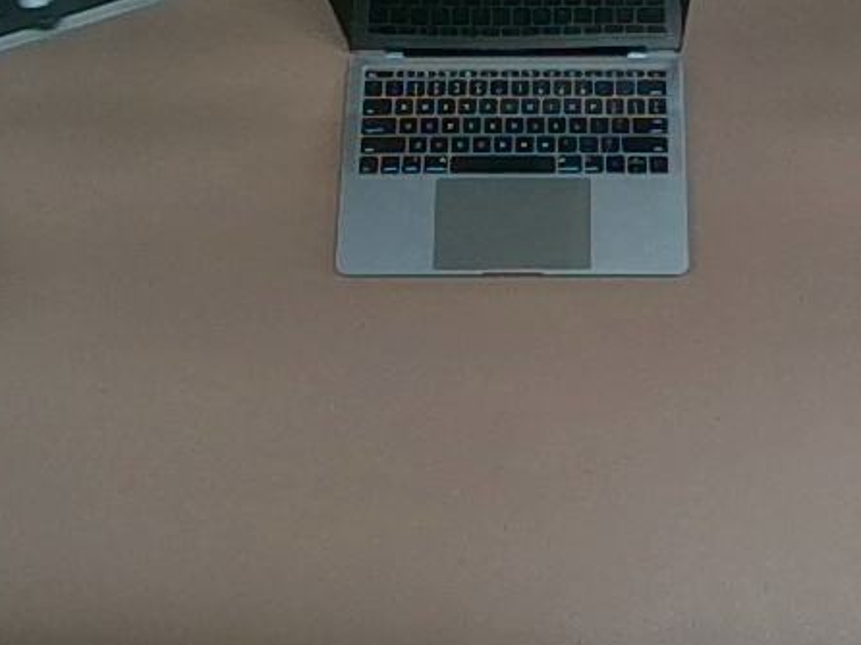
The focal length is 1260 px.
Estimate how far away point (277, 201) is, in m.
1.113
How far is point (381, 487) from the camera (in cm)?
103.5
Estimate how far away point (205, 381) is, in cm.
106.1
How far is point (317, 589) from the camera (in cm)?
100.4
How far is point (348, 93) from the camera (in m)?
1.137
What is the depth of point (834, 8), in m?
1.177
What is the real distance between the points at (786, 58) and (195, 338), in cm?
58.2
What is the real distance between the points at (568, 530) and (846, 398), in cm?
25.7
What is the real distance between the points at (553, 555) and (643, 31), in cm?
47.2
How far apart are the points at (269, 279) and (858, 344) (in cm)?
50.9
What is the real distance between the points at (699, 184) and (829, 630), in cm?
38.7
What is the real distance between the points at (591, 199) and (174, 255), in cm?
36.7
